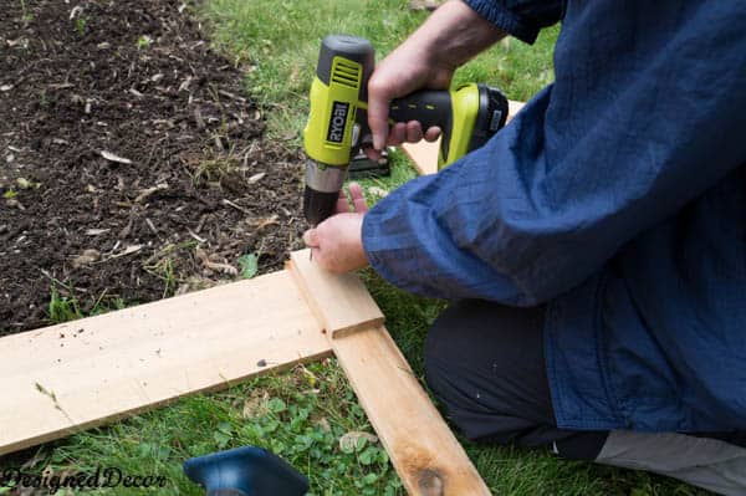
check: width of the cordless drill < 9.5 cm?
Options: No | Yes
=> No
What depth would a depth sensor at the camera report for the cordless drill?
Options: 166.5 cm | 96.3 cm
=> 96.3 cm
